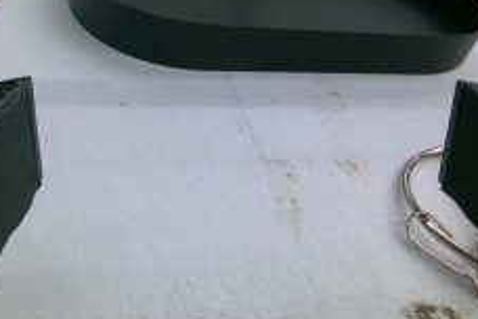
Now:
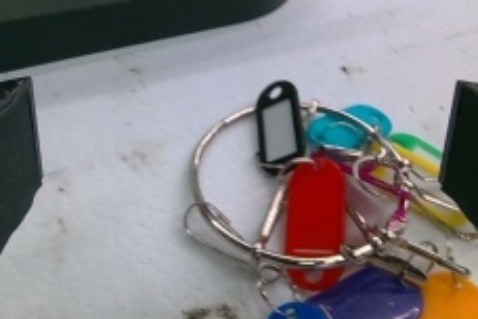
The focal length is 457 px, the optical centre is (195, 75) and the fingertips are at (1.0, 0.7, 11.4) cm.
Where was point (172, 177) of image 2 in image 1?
[382, 188]
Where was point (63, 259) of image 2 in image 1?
[301, 231]
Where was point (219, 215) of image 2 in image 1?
[440, 227]
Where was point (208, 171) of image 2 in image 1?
[415, 191]
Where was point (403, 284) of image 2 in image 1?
out of view
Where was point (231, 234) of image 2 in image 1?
[458, 245]
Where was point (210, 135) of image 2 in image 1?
[414, 161]
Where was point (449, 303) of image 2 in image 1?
out of view
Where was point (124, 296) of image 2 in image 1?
[358, 276]
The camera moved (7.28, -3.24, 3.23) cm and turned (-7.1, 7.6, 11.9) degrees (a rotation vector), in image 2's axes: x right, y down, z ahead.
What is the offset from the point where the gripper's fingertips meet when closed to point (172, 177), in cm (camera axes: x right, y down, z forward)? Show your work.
Match in image 1: (382, 188)
Lens distortion: small
Without the rotation = (382, 188) rotated by (7.1, -7.6, -11.9) degrees = (324, 94)
Parallax in x = 324 − 172 = 152 px
Pixels from centre = 324 − 195 = 129 px
Depth = (focal length × move right − pixels from centre × move ahead) / parallax = (457 × 7.28 − 129 × 3.23) / 152 = (3326.96 − 416.67) / 152 = 2910.29 / 152 = 19.1 cm
Right of the camera = (x − centre x) × depth / focal length = (172 − 195) × 19.1 / 457 = -1.0 cm
Down from the camera = (y − centre y) × depth / focal length = (177 − 75) × 19.1 / 457 = 4.3 cm
Offset = (right, down, depth) − fingertips = (-1.0, 4.3, 19.1) − (1.0, 0.7, 11.4) = (-2.0, 3.6, 7.7) cm
Between the fingers? no
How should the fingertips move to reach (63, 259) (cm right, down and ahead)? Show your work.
Match in image 1: (301, 231)
Lens distortion: small
Without the rotation = (301, 231) rotated by (7.1, -7.6, -11.9) degrees = (259, 150)
Parallax in x = 259 − 63 = 196 px
Pixels from centre = 259 − 195 = 64 px
Depth = (focal length × move right − pixels from centre × move ahead) / parallax = (457 × 7.28 − 64 × 3.23) / 196 = (3326.96 − 206.72) / 196 = 3120.24 / 196 = 15.9 cm
Right of the camera = (x − centre x) × depth / focal length = (63 − 195) × 15.9 / 457 = -4.6 cm
Down from the camera = (y − centre y) × depth / focal length = (259 − 75) × 15.9 / 457 = 6.4 cm
Offset = (right, down, depth) − fingertips = (-4.6, 6.4, 15.9) − (1.0, 0.7, 11.4) = (-5.6, 5.7, 4.5) cm
Between the fingers? no
